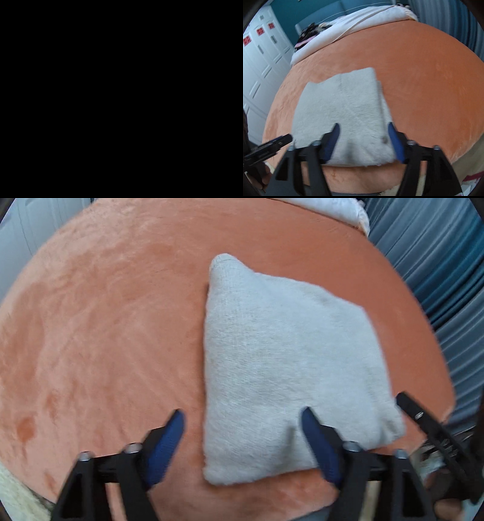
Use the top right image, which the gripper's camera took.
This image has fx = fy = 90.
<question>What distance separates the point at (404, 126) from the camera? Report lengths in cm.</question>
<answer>around 17.3 cm</answer>
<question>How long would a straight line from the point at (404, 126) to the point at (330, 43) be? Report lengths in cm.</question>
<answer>around 98.4 cm</answer>
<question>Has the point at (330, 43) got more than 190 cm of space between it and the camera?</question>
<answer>no</answer>
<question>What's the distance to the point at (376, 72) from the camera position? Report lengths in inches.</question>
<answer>around 11.7 in</answer>
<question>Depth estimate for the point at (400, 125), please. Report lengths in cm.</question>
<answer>around 17.7 cm</answer>
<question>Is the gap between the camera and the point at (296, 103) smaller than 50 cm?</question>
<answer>yes</answer>
